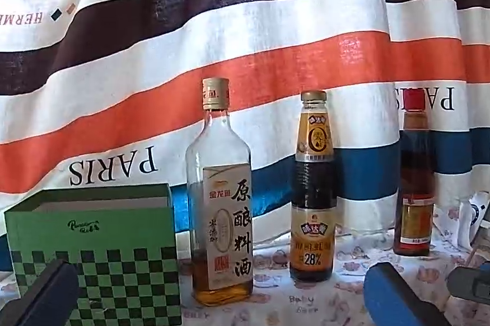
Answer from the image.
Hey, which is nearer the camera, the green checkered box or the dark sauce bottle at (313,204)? That would be the green checkered box.
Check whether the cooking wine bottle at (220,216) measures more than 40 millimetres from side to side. Yes
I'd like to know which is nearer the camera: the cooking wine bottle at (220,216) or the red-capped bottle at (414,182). Looks like the cooking wine bottle.
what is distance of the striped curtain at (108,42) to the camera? It's 359 millimetres away.
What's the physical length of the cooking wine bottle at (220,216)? 257 millimetres or so.
